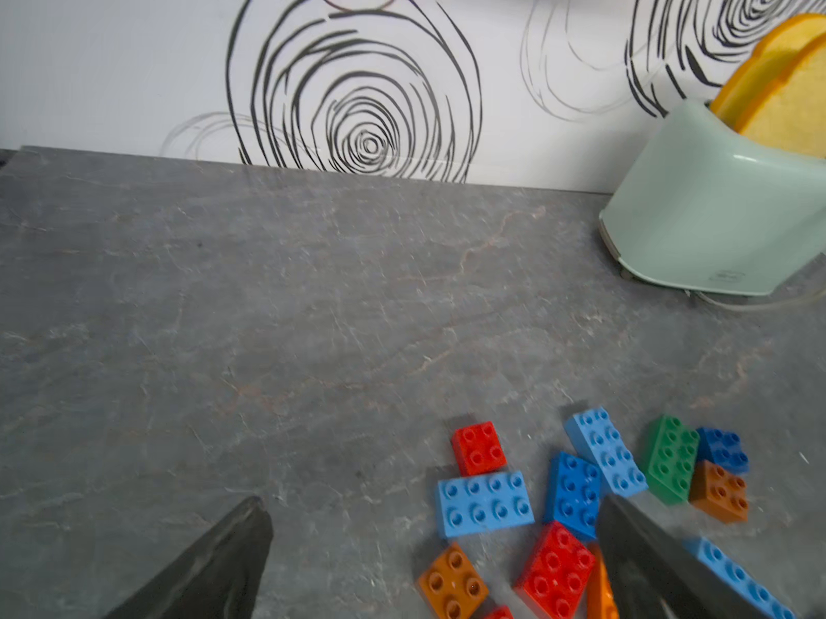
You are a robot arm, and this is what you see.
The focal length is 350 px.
Sideways adjustment for the blue brick at column 483, row 504? I need it in meters. Leave out the unit. Count right as positive. -> 0.037
Is the green brick at column 673, row 441 left or right of the gripper, and by how much? I need it in meters. Leave out the unit. Use signs: + is right. -> 0.204
tcp to the green brick at column 673, row 441 along the approach axis, how far
I need it in meters. Leave out the unit. -> 0.150
how far r the fingers from the orange brick at column 718, row 495
I need it in meters. Leave out the unit. -> 0.294
What's the along-axis gap between the gripper tips and the blue brick at column 483, row 504? I need it in meters. Leave out the unit. -> 0.092
